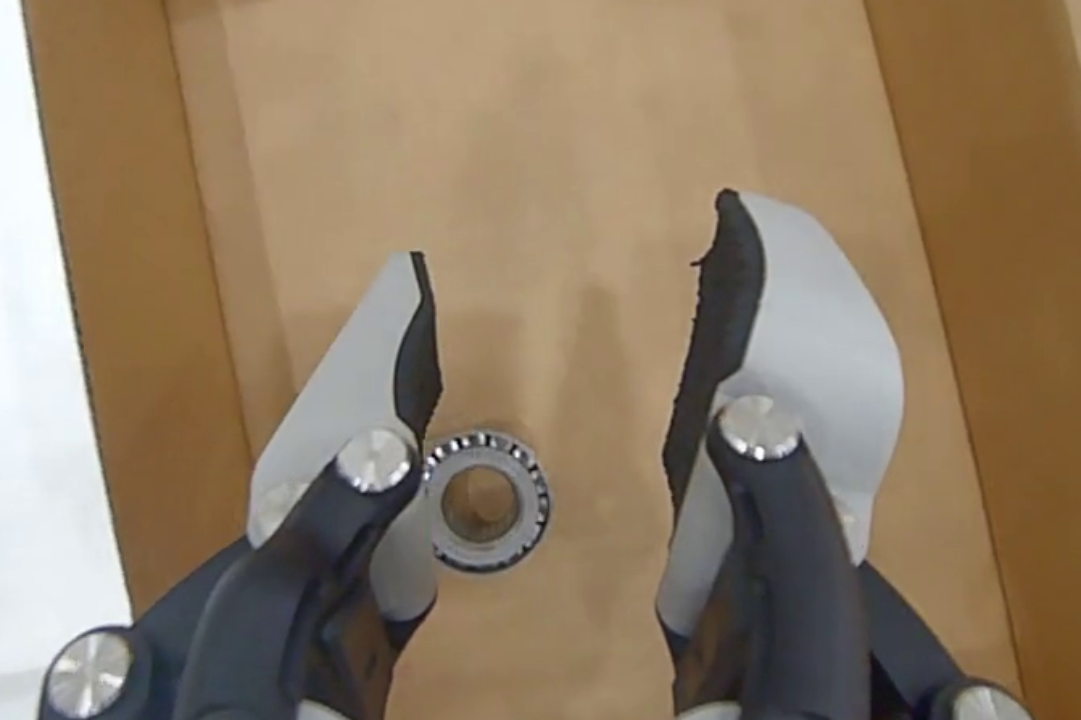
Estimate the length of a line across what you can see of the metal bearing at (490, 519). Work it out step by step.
True size ≈ 3.6 cm
Edges: (479, 428), (497, 569)
Apparent size = √((497 - 479)² + (569 - 428)²) = 142 px
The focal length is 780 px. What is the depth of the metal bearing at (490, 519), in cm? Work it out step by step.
Depth = focal length · true size / apparent size = 780 · 3.6 / 142 = 19.8 cm
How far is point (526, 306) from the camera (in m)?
0.21
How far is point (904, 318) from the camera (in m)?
0.21
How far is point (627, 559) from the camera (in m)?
0.21
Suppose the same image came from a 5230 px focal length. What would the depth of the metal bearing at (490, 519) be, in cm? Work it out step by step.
Depth = focal length · true size / apparent size = 5230 · 3.6 / 142 = 132.6 cm
